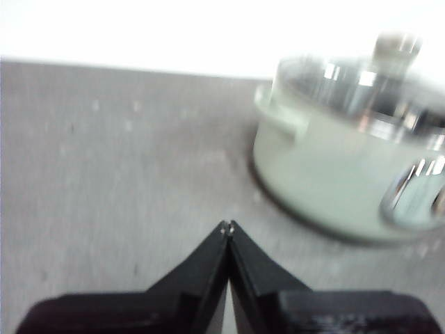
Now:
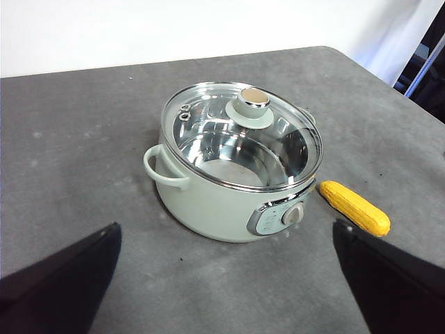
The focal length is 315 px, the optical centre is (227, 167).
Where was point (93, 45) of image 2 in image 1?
[202, 51]
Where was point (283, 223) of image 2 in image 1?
[432, 214]
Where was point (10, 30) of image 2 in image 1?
[133, 23]
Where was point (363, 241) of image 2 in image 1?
on the gripper
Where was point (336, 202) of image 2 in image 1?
out of view
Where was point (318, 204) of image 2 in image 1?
out of view
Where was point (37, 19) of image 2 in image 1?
[159, 17]
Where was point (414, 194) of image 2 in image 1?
out of view
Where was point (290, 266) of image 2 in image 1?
[436, 288]
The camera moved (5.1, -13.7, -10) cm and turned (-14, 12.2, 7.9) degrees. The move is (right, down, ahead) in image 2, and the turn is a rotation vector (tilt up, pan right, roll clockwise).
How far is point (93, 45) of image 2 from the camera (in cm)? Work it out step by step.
In image 1: (202, 51)
Lens distortion: small
Without the rotation = (202, 51) rotated by (14, -12.2, -7.9) degrees = (99, -45)
Shift in y = -45 − 45 = -90 px
Pixels from centre = -45 − 167 = -212 px
Depth = (focal length × move down − pixels from centre × move ahead) ÷ shift = (315 × (-13.7) − (-212) × (-10)) ÷ (-90) = (-4315.5 − 2120) ÷ (-90) = -6435.5 ÷ (-90) = 71.5 cm
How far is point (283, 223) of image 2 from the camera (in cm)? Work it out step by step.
In image 1: (432, 214)
Lens distortion: small
Without the rotation = (432, 214) rotated by (14, -12.2, -7.9) degrees = (346, 114)
Shift in y = 114 − 223 = -109 px
Pixels from centre = 114 − 167 = -53 px
Depth = (focal length × move down − pixels from centre × move ahead) ÷ shift = (315 × (-13.7) − (-53) × (-10)) ÷ (-109) = (-4315.5 − 530) ÷ (-109) = -4845.5 ÷ (-109) = 44.5 cm
